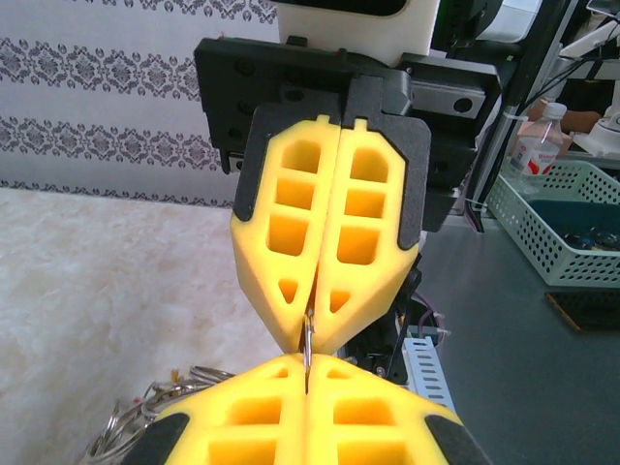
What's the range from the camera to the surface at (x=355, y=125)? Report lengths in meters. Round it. It's roughly 0.11 m from the lens.
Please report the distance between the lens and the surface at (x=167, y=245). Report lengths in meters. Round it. That's 0.60 m.
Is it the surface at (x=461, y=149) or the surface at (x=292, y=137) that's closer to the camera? Closer: the surface at (x=292, y=137)
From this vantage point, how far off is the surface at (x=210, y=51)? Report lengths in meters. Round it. Its depth is about 0.12 m.
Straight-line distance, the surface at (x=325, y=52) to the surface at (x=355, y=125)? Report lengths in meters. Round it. It comes to 0.03 m.
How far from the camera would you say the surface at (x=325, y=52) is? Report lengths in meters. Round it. Estimated at 0.13 m.
